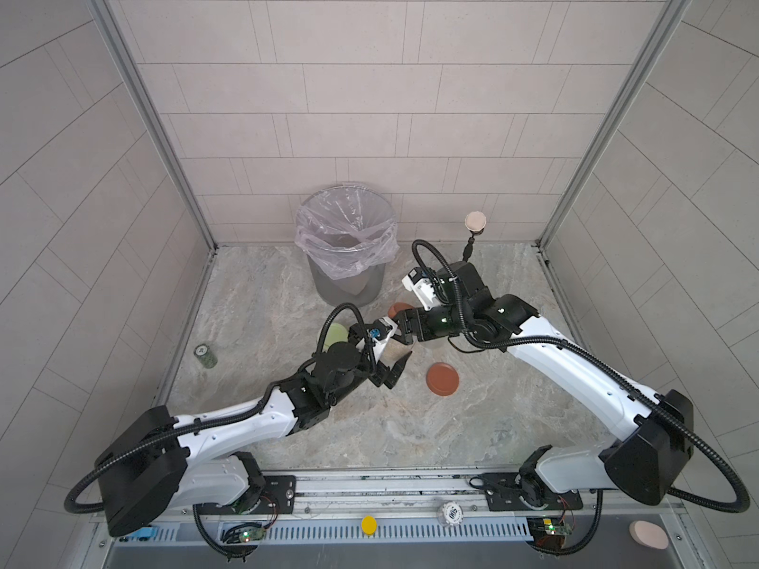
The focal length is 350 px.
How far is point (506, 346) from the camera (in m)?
0.544
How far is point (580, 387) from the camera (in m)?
0.469
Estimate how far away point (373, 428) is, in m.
0.834
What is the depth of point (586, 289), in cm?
104.4
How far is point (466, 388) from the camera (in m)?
0.899
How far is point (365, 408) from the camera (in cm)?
86.4
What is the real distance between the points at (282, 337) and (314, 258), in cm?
26.7
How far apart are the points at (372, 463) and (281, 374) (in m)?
0.313
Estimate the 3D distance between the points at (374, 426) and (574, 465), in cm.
42.5
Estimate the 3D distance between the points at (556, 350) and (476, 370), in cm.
46.6
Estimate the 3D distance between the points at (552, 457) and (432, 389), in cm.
31.3
